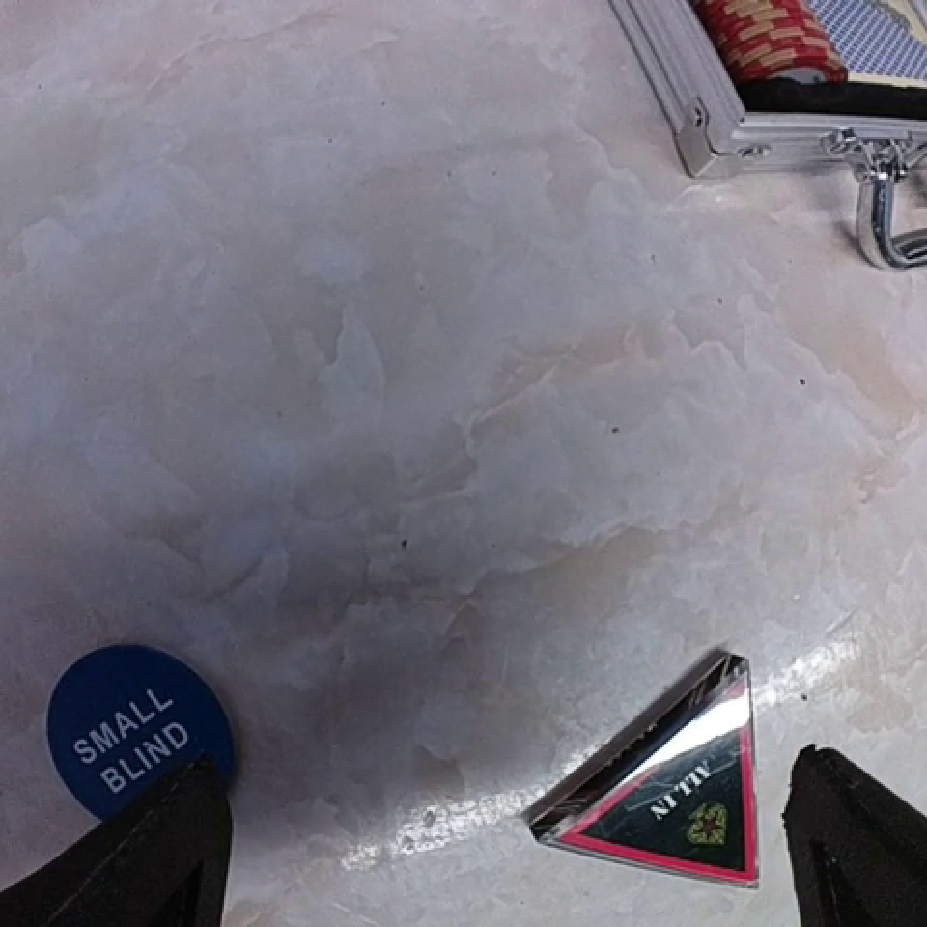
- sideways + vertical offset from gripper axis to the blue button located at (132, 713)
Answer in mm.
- left: 87 millimetres / down: 27 millimetres
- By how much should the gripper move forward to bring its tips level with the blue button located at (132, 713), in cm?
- 3.7 centimetres
